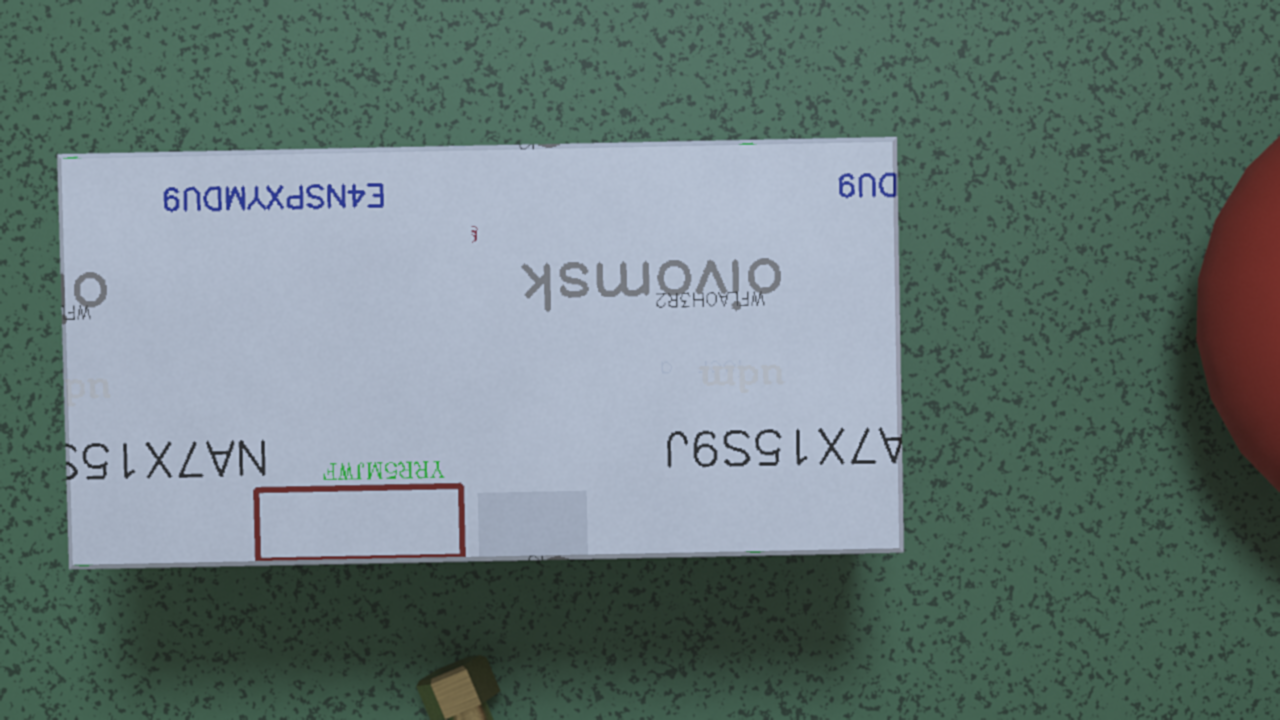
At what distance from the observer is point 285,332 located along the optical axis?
38.9cm

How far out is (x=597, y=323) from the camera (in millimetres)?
388

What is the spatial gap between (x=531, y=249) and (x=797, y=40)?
0.328 feet

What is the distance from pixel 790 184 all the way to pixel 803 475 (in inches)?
1.81

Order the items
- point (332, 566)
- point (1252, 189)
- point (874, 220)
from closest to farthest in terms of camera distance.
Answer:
point (874, 220)
point (1252, 189)
point (332, 566)

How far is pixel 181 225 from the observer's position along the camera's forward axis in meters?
0.388

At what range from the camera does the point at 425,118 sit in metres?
0.466

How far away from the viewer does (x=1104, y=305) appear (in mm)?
467

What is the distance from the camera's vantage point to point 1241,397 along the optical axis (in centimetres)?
41.8

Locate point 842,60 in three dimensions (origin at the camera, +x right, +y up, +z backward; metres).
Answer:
(0.038, 0.057, -0.465)

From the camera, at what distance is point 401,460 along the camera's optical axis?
38.9 centimetres

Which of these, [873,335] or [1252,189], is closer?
[873,335]

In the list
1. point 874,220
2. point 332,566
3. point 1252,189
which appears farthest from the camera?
point 332,566

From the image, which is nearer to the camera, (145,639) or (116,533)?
(116,533)

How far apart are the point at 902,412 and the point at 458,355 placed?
112 millimetres

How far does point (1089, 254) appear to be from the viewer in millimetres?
467

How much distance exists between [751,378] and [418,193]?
6.0 cm

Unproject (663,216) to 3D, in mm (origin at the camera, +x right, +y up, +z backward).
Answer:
(4, 23, -388)

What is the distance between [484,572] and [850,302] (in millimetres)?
114

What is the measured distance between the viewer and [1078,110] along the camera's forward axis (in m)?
0.466

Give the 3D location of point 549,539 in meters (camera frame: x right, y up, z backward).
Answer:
(-0.014, -0.028, -0.390)

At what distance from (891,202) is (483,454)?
7.6 cm
